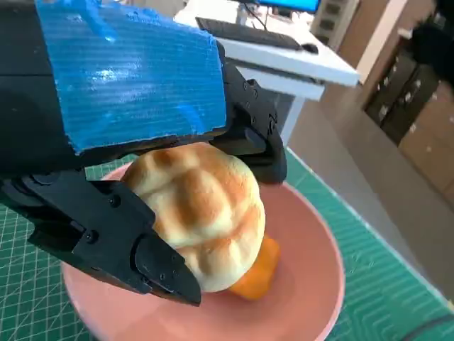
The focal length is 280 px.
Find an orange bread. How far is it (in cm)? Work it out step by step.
Pixel: (252, 285)
Opposite edges: (243, 297), (278, 245)
Apparent span = √((278 - 243)² + (297 - 245)²) = 63 px
True span ≈ 5.3 cm
Depth = focal length · true span / apparent span = 280 · 5.3 / 63 = 23.6 cm
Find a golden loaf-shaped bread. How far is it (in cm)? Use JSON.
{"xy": [201, 191], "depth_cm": 11.5}
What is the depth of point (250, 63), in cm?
105.8
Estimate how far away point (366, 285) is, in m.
0.308
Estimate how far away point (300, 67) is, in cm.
106.1
